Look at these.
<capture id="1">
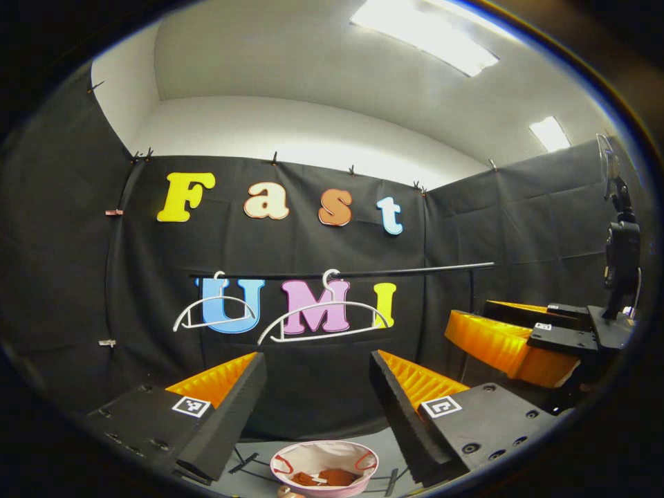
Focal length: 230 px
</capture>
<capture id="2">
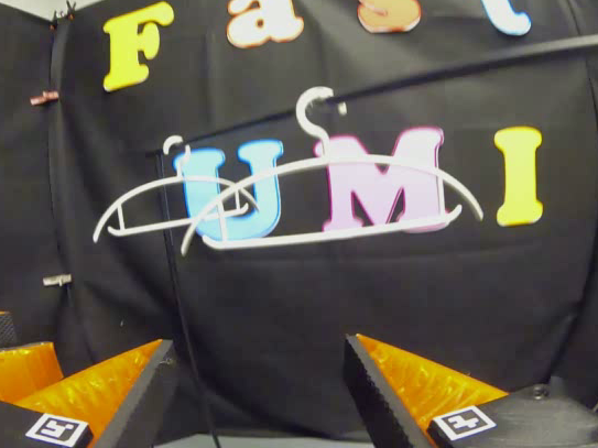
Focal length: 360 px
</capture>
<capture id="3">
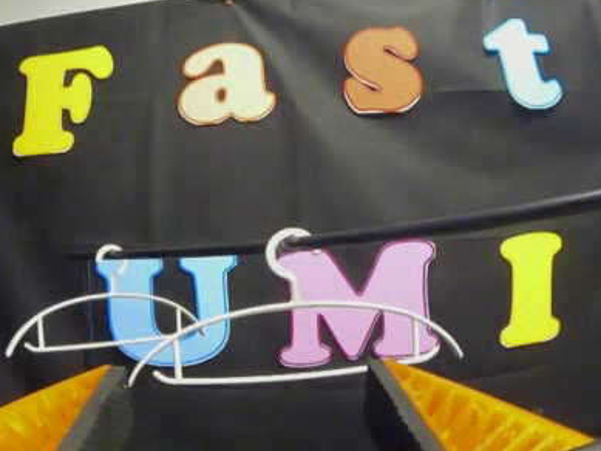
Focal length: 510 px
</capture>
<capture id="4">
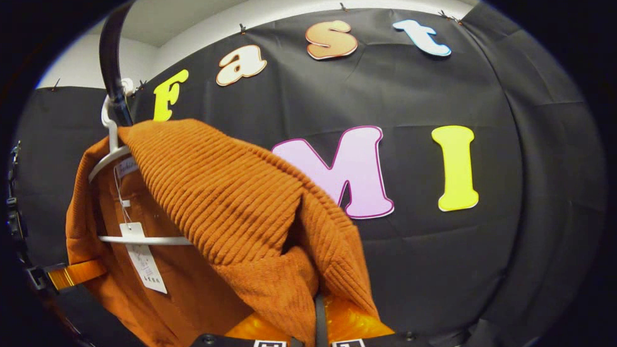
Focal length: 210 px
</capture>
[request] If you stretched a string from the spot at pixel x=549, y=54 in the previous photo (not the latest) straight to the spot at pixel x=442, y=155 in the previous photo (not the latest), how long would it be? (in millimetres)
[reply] 481
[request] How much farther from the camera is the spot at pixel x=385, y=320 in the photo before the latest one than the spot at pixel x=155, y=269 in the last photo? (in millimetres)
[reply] 930
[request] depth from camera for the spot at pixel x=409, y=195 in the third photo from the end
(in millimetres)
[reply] 907
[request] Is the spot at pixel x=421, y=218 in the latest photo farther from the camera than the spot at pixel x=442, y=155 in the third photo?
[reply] No.
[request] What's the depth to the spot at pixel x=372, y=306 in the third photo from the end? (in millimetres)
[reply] 961
